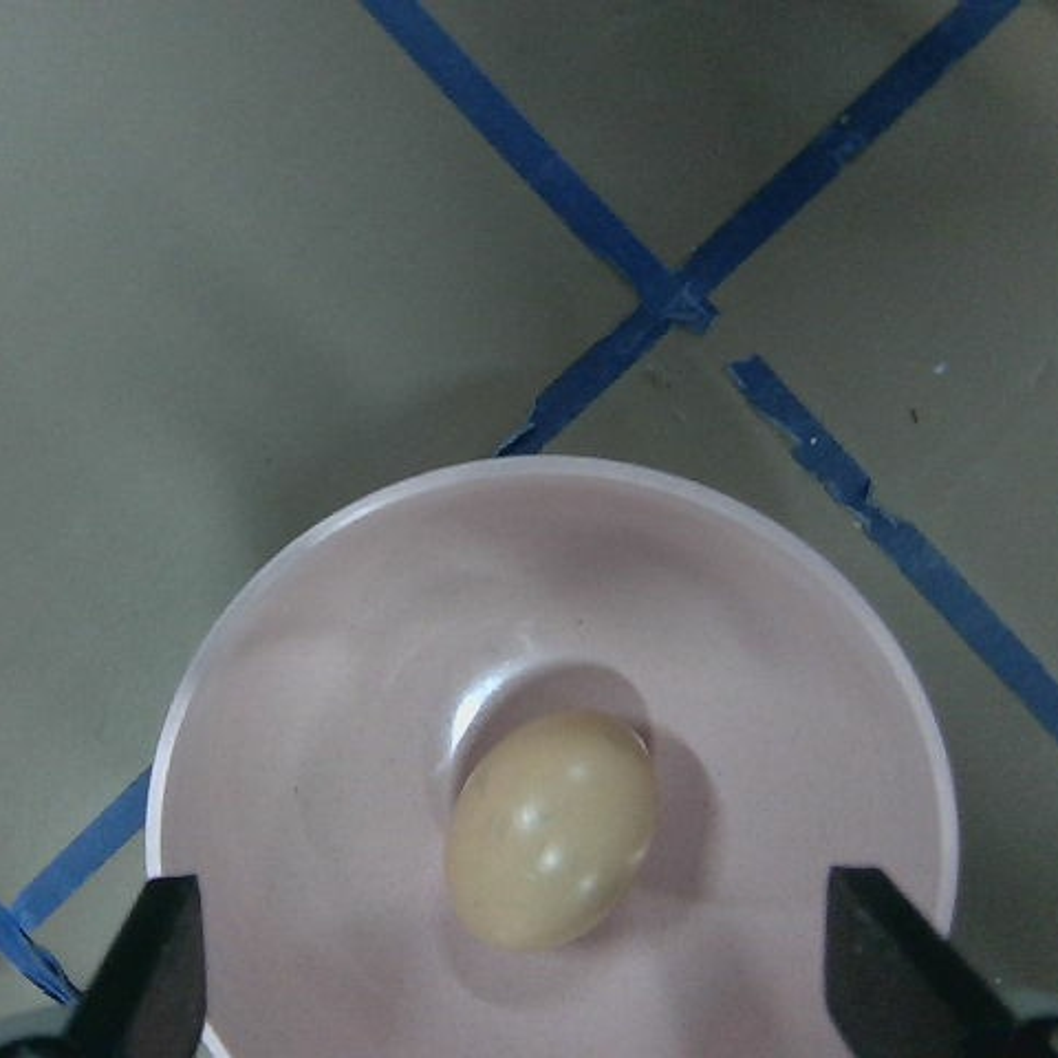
### The egg seen at (549, 832) — how wide is it in reality?
[A] 2 inches
[B] 3 inches
[A]

